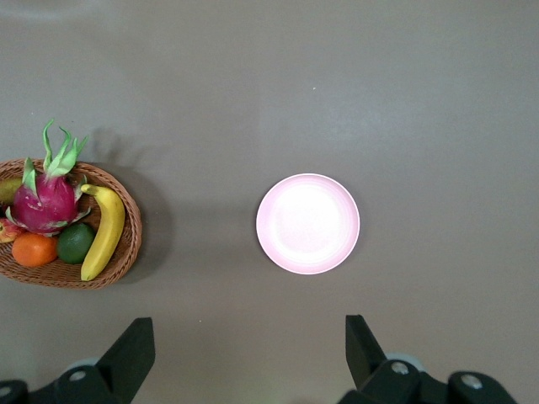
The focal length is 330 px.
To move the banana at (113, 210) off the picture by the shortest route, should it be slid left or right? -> left
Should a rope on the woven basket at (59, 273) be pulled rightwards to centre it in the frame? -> yes
